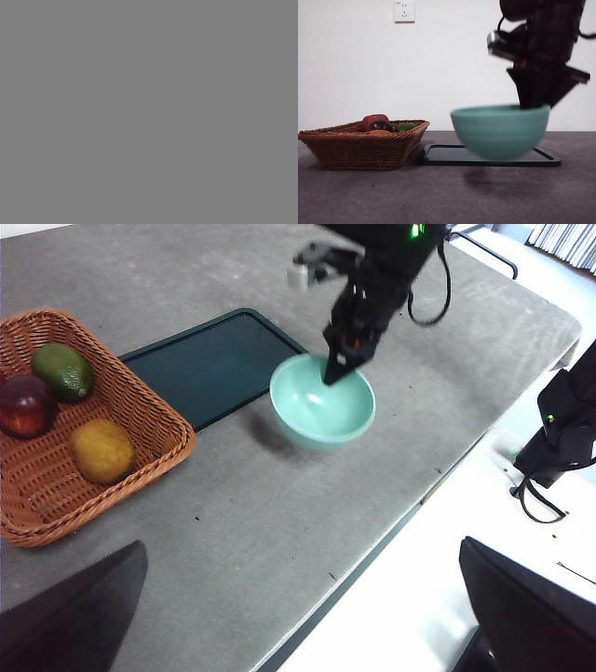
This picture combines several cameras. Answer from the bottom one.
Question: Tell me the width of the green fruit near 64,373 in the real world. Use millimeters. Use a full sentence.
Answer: From the image, the width of the green fruit near 64,373 is estimated at 49 millimeters.

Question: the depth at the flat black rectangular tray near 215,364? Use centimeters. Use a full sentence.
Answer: The flat black rectangular tray near 215,364 sits 61.2 centimeters from the camera.

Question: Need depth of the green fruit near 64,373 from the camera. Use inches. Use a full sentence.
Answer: The distance from the camera to the green fruit near 64,373 is 18.8 inches.

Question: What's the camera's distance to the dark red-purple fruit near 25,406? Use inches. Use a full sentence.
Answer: Relative to the camera, the dark red-purple fruit near 25,406 sits at a depth of 17.2 inches.

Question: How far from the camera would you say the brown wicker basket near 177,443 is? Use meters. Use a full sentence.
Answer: The range from the camera to the brown wicker basket near 177,443 is 0.447 meters.

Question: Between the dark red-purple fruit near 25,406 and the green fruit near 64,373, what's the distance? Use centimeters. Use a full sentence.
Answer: The real-world distance between the dark red-purple fruit near 25,406 and the green fruit near 64,373 is approximately 6.0 centimeters.

